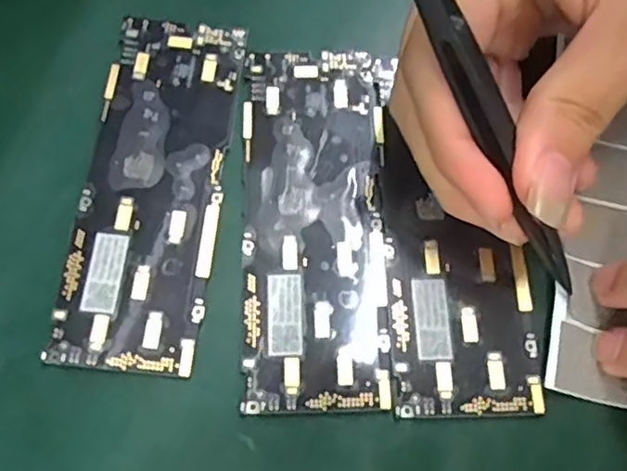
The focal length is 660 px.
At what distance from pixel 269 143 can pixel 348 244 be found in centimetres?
4.5

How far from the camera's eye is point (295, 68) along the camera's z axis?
0.233 metres

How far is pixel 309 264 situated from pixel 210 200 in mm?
39

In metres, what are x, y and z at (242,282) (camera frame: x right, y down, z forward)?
(-0.022, 0.015, 0.204)

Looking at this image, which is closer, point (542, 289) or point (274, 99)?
point (542, 289)

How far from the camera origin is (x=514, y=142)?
0.573 ft

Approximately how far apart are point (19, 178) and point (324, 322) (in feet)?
0.357

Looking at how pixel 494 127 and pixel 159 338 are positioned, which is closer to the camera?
pixel 494 127

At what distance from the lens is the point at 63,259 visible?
0.204m

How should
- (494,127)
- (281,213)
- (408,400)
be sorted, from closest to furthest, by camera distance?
1. (494,127)
2. (408,400)
3. (281,213)

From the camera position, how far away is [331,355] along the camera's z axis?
19.6cm

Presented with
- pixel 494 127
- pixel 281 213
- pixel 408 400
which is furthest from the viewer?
pixel 281 213

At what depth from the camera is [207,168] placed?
0.217 meters

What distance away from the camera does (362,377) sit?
0.194 metres

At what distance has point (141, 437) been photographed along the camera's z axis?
188mm

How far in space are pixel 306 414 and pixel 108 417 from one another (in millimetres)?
57

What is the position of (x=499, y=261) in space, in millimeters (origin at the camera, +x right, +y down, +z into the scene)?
(59, 8, 207)

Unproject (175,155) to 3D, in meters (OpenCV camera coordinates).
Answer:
(-0.046, -0.027, 0.218)

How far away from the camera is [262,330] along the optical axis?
198mm

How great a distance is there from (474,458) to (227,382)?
0.245 ft

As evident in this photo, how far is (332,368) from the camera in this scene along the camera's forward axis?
0.194 m

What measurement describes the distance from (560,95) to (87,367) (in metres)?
0.152

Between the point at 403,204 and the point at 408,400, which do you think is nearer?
the point at 408,400
